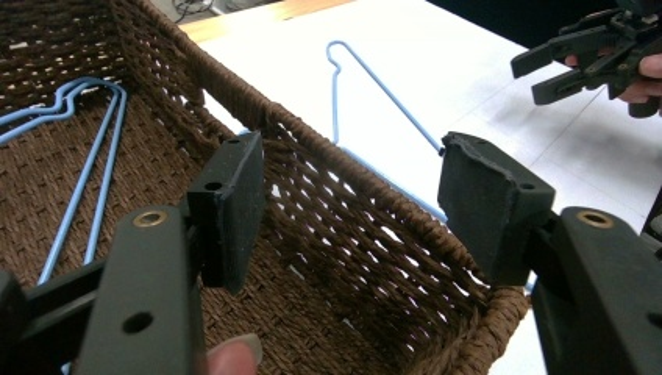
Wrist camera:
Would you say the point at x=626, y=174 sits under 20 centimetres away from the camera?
No.
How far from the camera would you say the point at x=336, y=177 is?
About 0.170 metres from the camera.
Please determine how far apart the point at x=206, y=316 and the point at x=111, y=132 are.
Somewhere around 0.202 metres.
